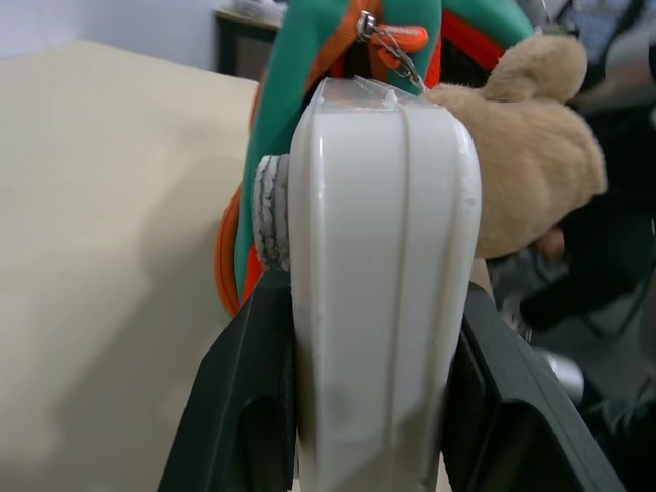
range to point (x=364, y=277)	0.06 m
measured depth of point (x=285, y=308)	0.07 m
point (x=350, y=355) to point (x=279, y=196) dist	0.03 m
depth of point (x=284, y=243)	0.07 m
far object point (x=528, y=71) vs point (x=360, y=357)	Point (x=528, y=71)
